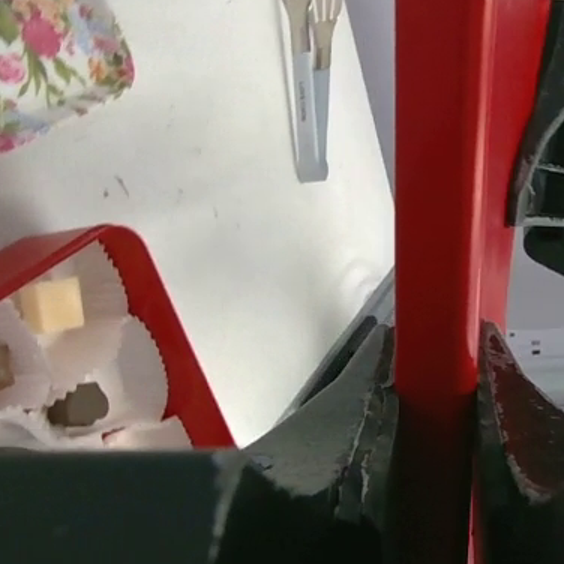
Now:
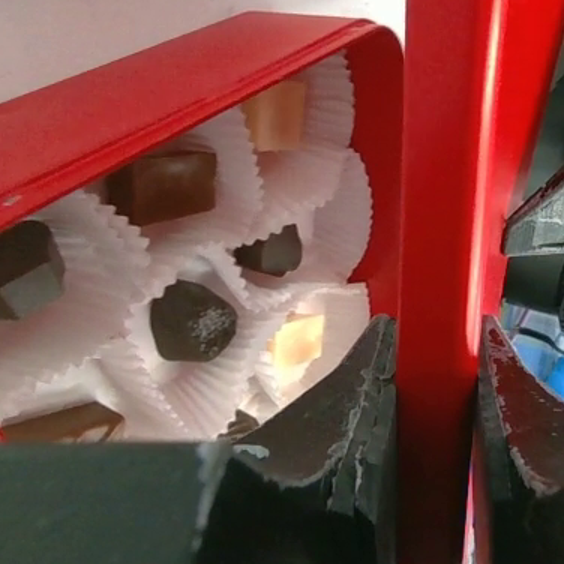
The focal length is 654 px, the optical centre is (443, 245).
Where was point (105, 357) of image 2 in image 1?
out of view
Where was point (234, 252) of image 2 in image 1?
[38, 413]
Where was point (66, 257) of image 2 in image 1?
out of view
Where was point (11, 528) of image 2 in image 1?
on the gripper
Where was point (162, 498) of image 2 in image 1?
on the gripper
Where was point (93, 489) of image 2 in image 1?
on the gripper
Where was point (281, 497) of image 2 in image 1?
on the gripper
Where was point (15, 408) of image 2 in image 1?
out of view
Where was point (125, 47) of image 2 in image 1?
out of view
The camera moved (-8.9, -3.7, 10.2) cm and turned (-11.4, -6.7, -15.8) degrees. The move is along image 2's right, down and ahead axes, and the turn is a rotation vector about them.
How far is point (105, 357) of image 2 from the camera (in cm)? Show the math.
In image 1: out of view, so can't triangulate
Depth ≈ 20.3 cm
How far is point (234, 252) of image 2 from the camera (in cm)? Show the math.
In image 1: (38, 413)
Lens distortion: too large to triangulate
Depth ≈ 25.9 cm
